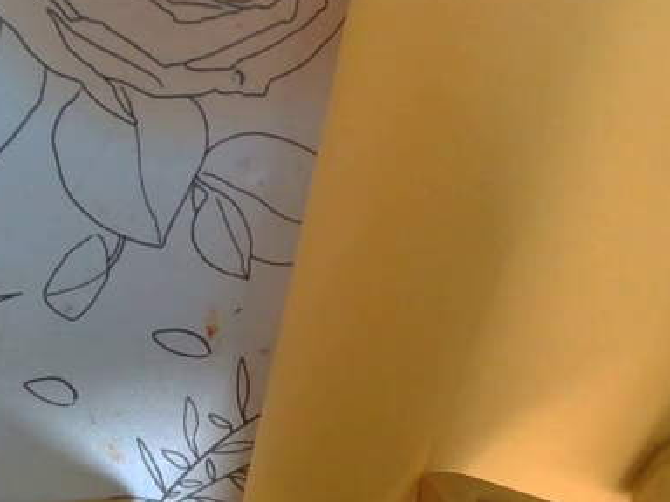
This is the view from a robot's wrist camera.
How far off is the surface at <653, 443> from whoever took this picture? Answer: 12.2 centimeters
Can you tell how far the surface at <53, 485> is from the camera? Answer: 8.0 centimeters
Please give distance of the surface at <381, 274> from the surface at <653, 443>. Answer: 6.9 centimeters
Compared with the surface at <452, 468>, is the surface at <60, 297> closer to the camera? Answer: Yep
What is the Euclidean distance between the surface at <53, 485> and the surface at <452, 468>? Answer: 5.6 centimeters
